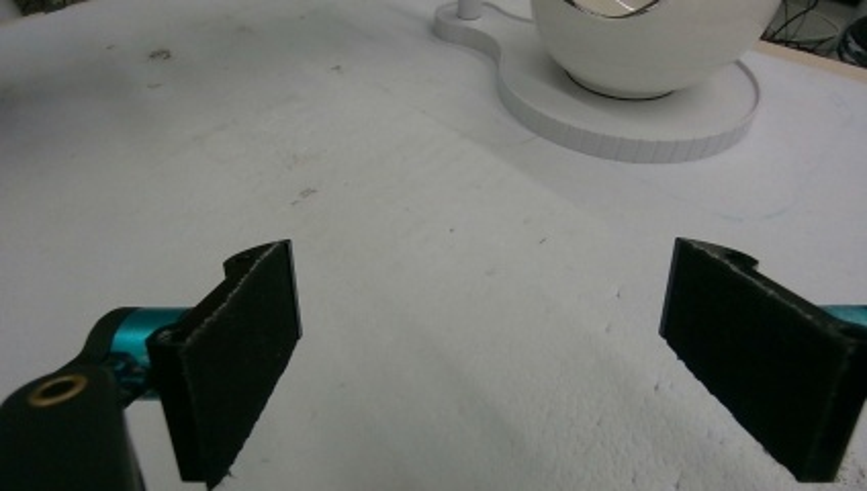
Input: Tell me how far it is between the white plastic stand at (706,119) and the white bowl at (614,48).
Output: 7.6 cm.
